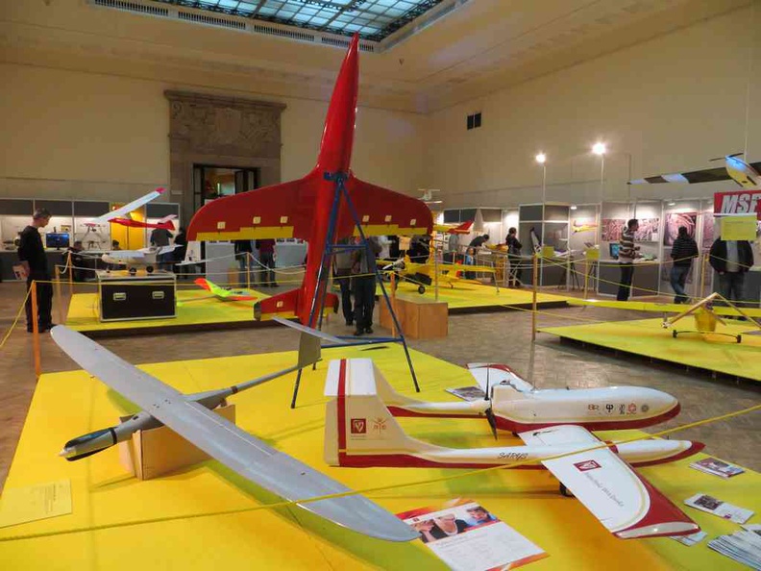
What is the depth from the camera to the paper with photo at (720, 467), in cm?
332.0
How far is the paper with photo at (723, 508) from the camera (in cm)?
283.4
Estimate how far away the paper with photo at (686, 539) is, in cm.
257.0
